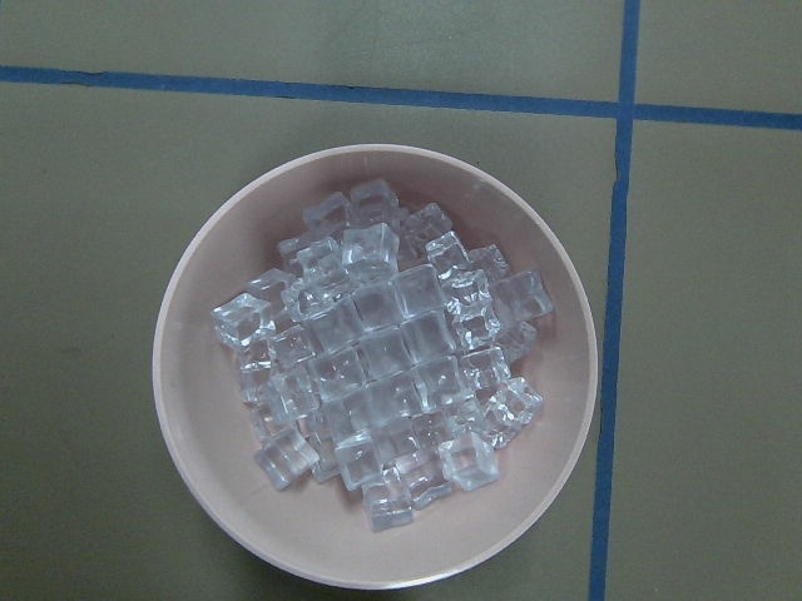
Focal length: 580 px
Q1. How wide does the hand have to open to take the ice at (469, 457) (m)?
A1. 0.029m.

